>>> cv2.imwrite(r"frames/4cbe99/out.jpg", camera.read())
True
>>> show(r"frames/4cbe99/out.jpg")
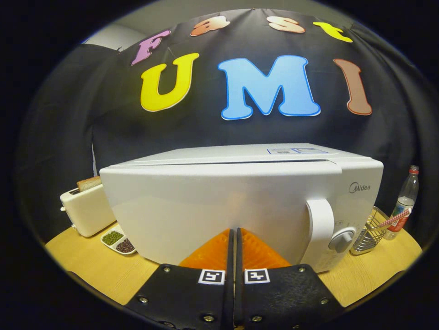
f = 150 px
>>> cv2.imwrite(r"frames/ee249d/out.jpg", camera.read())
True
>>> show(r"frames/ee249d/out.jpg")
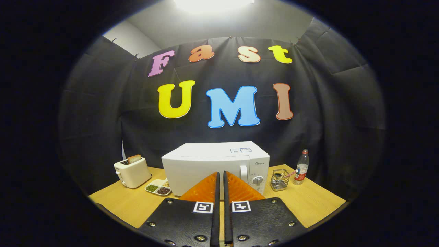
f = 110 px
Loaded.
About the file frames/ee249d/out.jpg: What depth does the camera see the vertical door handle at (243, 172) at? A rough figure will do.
336mm

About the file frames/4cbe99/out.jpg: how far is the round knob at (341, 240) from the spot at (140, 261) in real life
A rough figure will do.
392mm

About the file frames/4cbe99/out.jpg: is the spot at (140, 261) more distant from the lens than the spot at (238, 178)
Yes

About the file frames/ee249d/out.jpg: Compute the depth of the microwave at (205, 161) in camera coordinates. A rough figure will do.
355mm

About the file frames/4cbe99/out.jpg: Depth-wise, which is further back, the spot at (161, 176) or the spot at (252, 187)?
The spot at (161, 176)

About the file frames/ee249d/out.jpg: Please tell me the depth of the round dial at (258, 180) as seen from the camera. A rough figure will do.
350mm

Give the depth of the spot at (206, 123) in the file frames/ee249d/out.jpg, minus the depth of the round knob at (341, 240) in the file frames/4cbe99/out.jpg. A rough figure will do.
636mm

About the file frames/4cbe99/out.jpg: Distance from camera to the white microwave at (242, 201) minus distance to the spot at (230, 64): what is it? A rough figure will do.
-321mm

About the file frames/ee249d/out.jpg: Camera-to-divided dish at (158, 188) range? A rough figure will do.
443mm

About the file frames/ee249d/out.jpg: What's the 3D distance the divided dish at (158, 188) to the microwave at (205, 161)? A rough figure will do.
389mm

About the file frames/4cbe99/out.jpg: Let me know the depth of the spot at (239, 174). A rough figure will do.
121mm

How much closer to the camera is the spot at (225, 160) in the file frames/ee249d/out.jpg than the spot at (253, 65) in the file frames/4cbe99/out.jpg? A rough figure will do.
72mm

